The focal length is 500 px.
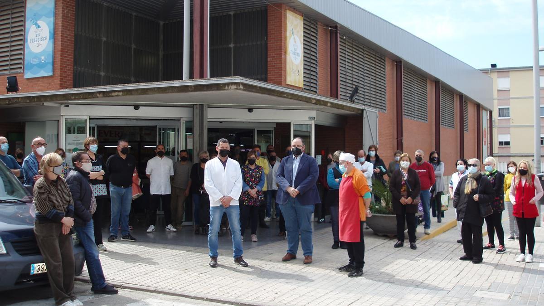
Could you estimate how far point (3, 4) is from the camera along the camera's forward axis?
1472cm

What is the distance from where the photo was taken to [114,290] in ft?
20.7

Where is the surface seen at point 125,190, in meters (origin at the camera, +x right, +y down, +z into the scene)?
(-2.77, 0.71, 9.50)

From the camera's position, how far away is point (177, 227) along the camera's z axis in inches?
442

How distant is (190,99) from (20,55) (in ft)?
22.8

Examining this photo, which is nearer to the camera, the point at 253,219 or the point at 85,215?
the point at 85,215

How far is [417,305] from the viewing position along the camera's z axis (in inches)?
231

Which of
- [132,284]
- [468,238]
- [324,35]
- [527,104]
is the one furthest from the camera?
[527,104]

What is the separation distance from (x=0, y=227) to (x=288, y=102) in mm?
6853

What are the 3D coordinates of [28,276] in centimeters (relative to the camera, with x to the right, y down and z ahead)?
(-271, 138, 561)

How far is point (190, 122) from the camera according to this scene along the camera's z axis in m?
11.6

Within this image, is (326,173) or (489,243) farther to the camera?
(326,173)

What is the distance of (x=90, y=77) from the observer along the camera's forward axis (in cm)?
1427

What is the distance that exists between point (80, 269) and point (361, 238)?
3.83 m

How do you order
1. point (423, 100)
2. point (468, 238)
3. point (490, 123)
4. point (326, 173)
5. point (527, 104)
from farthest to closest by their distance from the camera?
point (527, 104) > point (490, 123) > point (423, 100) > point (326, 173) > point (468, 238)

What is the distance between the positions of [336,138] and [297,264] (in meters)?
8.89

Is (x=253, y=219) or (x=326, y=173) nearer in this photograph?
(x=253, y=219)

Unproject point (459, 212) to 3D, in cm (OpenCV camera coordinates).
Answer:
(314, 100, 842)

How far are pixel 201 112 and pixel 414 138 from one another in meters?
13.6

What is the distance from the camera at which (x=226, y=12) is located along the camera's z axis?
1508 cm

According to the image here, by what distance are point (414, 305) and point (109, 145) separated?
10.2 metres

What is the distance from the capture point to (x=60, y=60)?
13.5 meters

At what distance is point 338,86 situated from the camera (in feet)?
53.2
